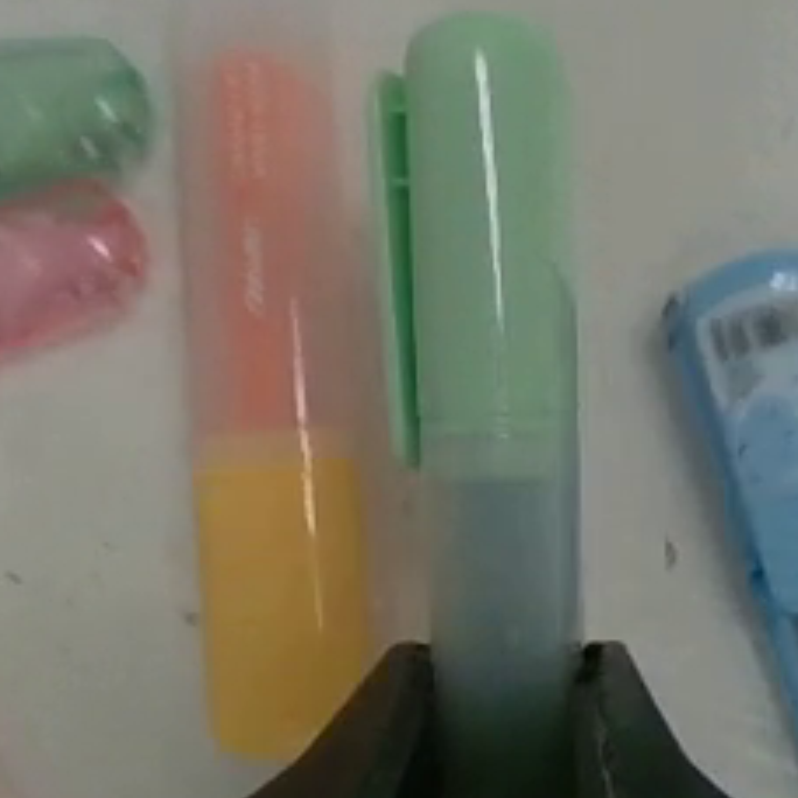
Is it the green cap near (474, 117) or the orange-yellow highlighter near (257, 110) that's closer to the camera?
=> The green cap
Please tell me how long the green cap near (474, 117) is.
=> 4.3cm
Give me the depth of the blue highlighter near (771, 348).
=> 18.2cm
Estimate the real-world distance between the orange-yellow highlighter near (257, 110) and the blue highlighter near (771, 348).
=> 8.1cm
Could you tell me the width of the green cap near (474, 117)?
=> 1.8cm
